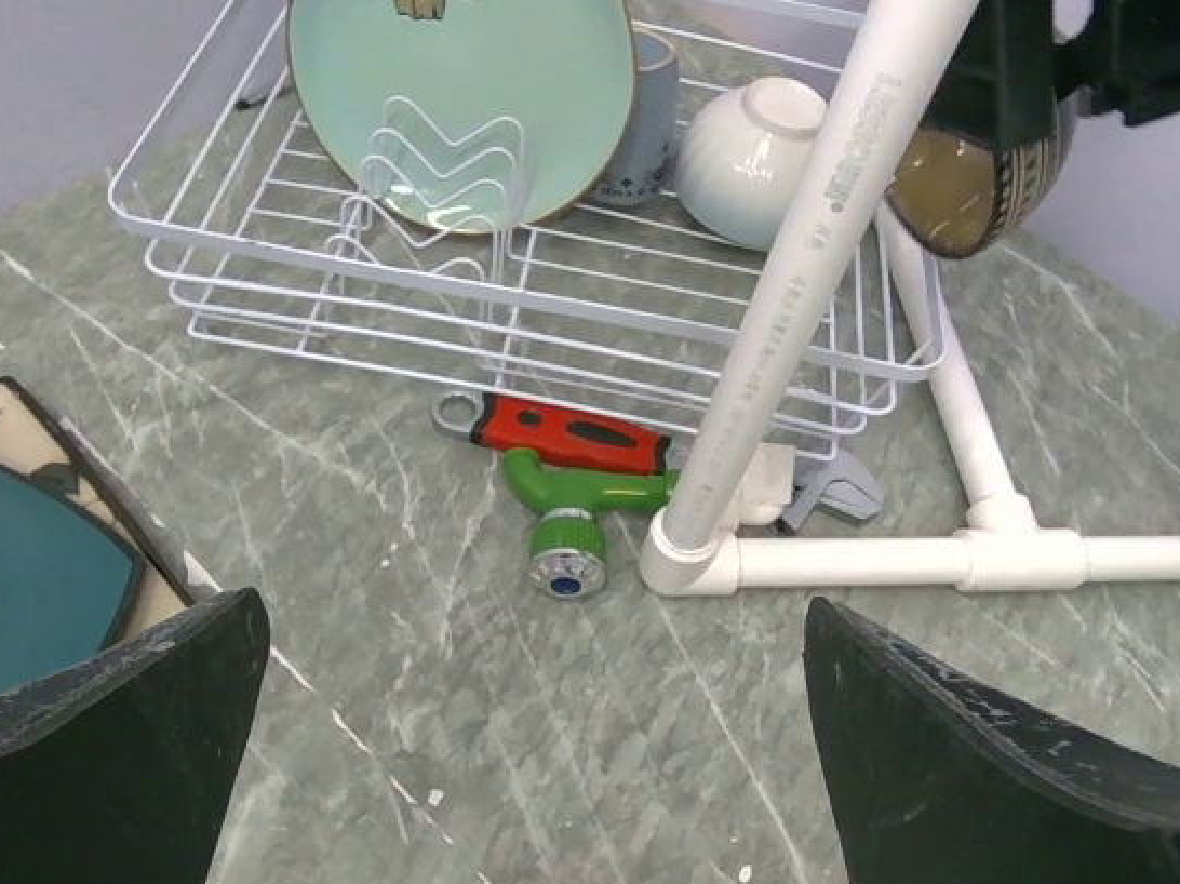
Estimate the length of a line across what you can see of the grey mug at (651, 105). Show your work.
True span ≈ 9.7 cm
Edges: (622, 206), (669, 44)
Span in pixels = √((669 - 622)² + (206 - 44)²) = 169 px
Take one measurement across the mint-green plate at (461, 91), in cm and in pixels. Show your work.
True span ≈ 19.4 cm
Edges: (303, 109), (632, 109)
Span in pixels = 632 - 303 = 329 px
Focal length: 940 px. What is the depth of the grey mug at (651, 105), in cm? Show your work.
Distance from the camera = focal length × true span / span in pixels = 940 × 9.7 / 169 = 54.0 cm
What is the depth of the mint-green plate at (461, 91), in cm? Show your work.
Distance from the camera = focal length × true span / span in pixels = 940 × 19.4 / 329 = 55.4 cm
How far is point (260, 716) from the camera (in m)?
0.42
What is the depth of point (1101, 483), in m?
0.57
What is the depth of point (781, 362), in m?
0.34
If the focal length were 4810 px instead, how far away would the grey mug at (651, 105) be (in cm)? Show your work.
Distance from the camera = focal length × true span / span in pixels = 4810 × 9.7 / 169 = 276.1 cm
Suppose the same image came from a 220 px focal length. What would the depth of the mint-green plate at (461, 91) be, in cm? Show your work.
Distance from the camera = focal length × true span / span in pixels = 220 × 19.4 / 329 = 13.0 cm
